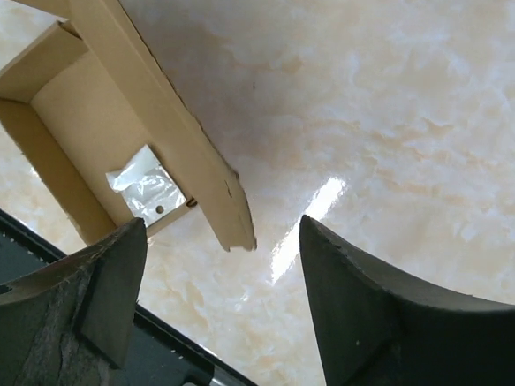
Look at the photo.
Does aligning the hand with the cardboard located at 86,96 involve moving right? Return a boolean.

False

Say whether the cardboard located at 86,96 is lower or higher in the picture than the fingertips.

Higher

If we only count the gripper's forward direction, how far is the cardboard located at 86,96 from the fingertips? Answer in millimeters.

Approx. 189 mm

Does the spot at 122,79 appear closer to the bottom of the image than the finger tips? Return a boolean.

False

